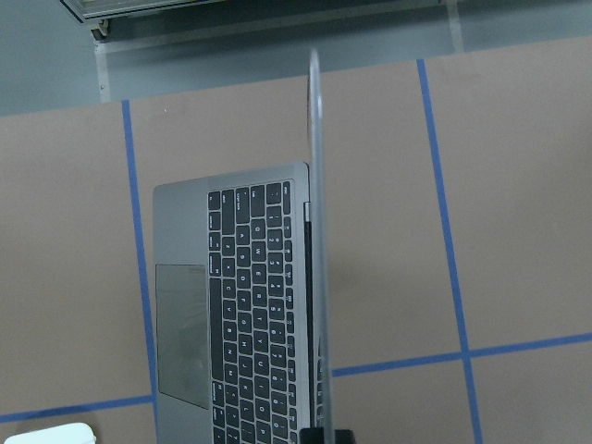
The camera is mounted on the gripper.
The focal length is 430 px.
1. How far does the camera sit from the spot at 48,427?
0.547 meters
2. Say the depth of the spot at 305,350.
0.277 meters
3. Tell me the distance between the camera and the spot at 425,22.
1.470 meters
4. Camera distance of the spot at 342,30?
1.479 meters
